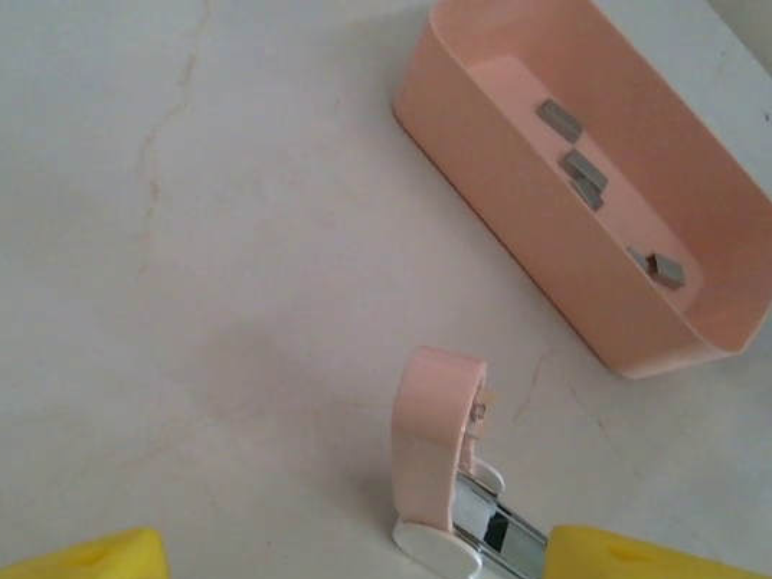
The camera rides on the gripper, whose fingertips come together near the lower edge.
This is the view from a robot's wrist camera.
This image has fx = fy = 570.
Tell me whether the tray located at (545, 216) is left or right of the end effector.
My answer: right.
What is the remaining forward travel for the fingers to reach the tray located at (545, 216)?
Estimated 149 mm.
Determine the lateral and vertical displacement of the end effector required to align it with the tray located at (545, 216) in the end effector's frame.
You'd move 74 mm right and 22 mm up.
